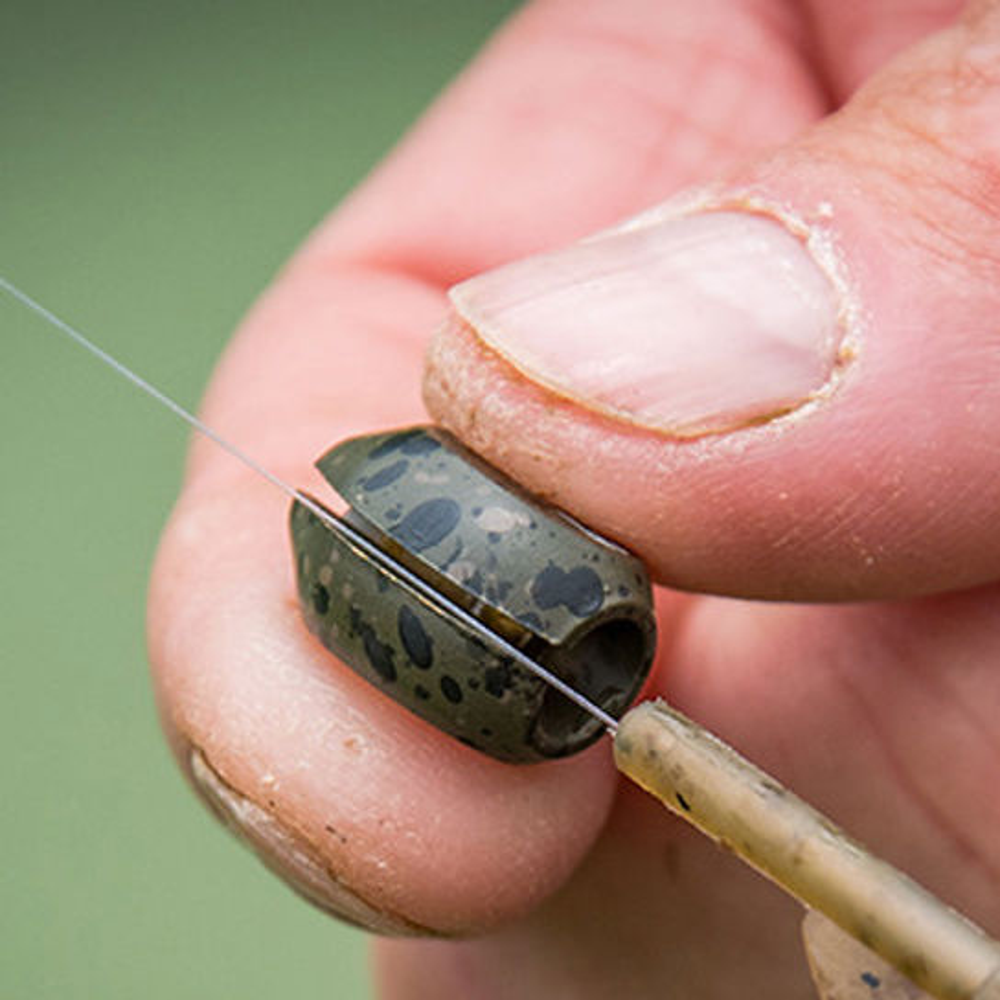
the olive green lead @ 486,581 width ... 9 mm
